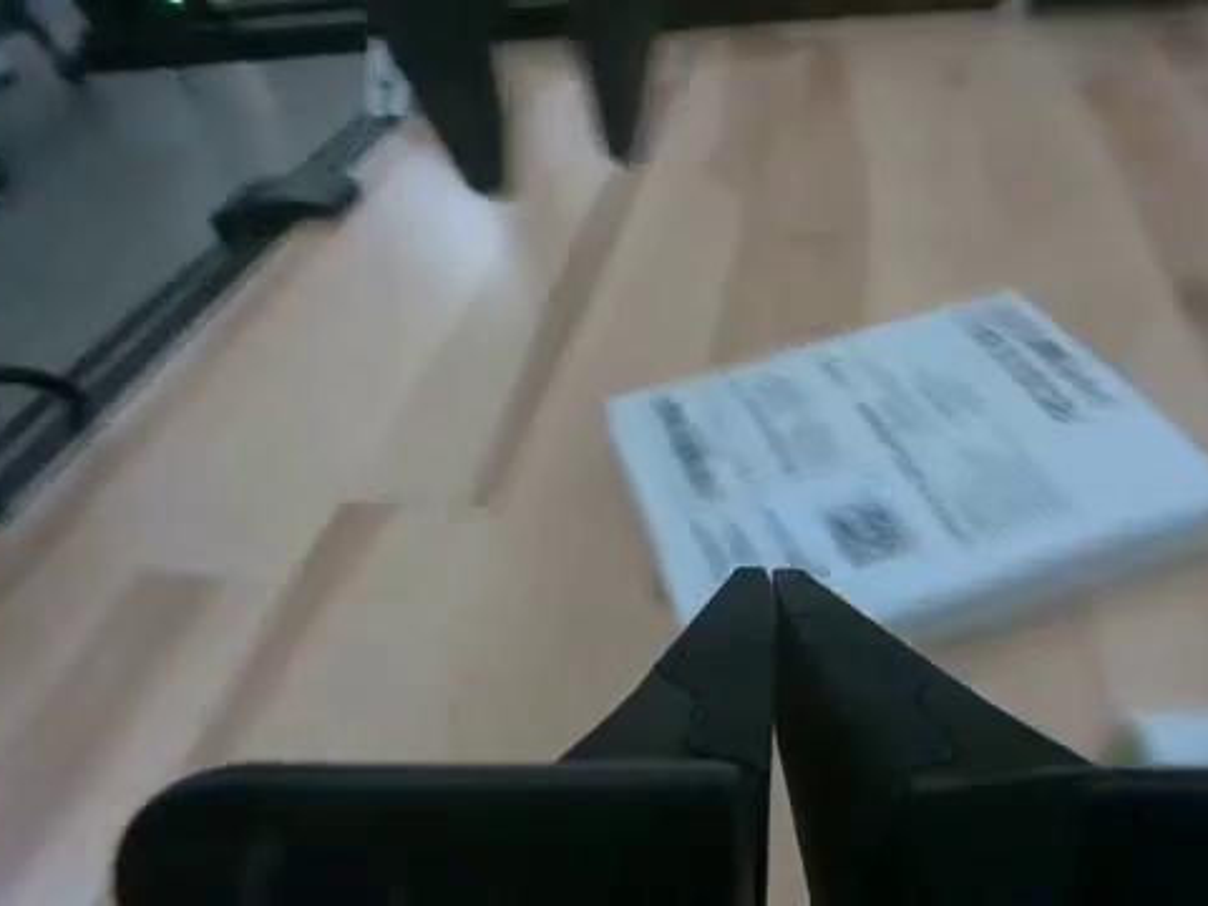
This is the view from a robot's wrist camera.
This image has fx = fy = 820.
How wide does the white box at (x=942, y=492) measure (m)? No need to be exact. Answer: about 0.12 m
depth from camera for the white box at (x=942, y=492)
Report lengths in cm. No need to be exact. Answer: about 18 cm
